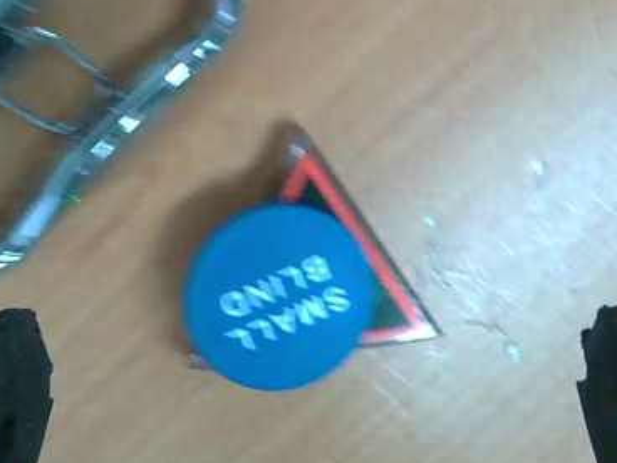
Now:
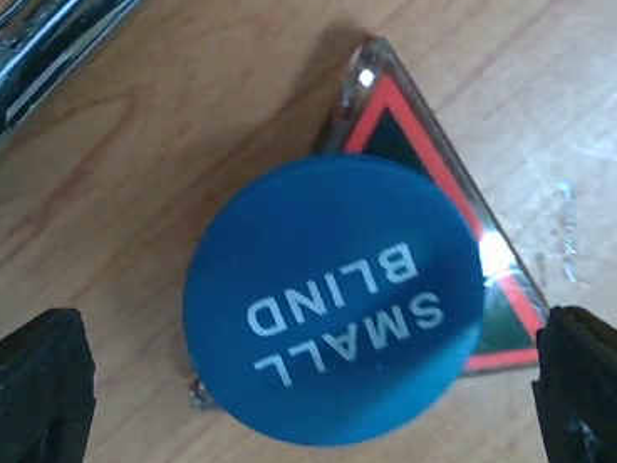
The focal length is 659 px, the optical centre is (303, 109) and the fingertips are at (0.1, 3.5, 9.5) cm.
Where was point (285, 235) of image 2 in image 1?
[245, 252]
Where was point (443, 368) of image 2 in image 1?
[347, 337]
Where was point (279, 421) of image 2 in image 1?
[241, 371]
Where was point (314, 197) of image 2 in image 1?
[263, 228]
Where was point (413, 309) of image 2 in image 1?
[326, 298]
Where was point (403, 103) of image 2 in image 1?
[317, 171]
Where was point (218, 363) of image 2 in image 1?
[203, 332]
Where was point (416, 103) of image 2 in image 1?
[326, 171]
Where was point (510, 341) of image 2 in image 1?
[393, 323]
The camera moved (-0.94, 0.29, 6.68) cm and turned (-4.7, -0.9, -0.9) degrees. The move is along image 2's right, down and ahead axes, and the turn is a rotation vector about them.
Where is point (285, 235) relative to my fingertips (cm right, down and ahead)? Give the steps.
In image 1: (245, 252)
Lens distortion: small
Corrected for the turn = (245, 252) rotated by (4.7, 0.9, 0.9) degrees = (254, 195)
Shift in y = 195 - 235 = -40 px
Pixels from centre = 195 - 109 = 86 px
Depth = (focal length × move down - pixels from centre × move ahead) / shift = (659 × 0.29 - 86 × 6.68) / (-40) = (191.11 - 574.48) / (-40) = -383.37 / (-40) = 9.6 cm
Right of the camera = (x - centre x) × depth / focal length = (285 - 303) × 9.6 / 659 = -0.3 cm
Down from the camera = (y - centre y) × depth / focal length = (235 - 109) × 9.6 / 659 = 1.8 cm
From the fingertips = (right, down, depth) - fingertips = (-0.3, 1.8, 9.6) - (0.1, 3.5, 9.5) = (-0.4, -1.7, 0.1) cm
If I closed now, would that point be between the fingertips? maybe
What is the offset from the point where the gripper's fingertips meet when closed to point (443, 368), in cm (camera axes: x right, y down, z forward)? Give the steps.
In image 1: (347, 337)
Lens distortion: small
Corrected for the turn = (347, 337) rotated by (4.7, 0.9, 0.9) degrees = (353, 279)
Shift in x = 353 - 443 = -90 px
Pixels from centre = 353 - 303 = 50 px
Depth = (focal length × move right - pixels from centre × move ahead) / shift = (659 × (-0.94) - 50 × 6.68) / (-90) = (-619.46 - 334) / (-90) = -953.46 / (-90) = 10.6 cm
Right of the camera = (x - centre x) × depth / focal length = (443 - 303) × 10.6 / 659 = 2.3 cm
Down from the camera = (y - centre y) × depth / focal length = (368 - 109) × 10.6 / 659 = 4.2 cm
From the fingertips = (right, down, depth) - fingertips = (2.3, 4.2, 10.6) - (0.1, 3.5, 9.5) = (2.2, 0.7, 1.1) cm
If I closed now, would that point be between the fingertips? maybe
